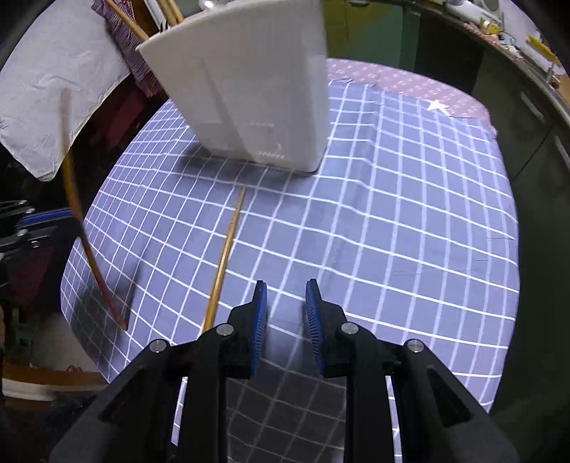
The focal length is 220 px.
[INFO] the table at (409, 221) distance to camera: 16.6 cm
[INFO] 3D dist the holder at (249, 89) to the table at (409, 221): 16.4 cm
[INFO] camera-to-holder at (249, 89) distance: 12.6 cm
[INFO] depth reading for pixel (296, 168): 20.1 cm
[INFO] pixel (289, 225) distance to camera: 18.5 cm
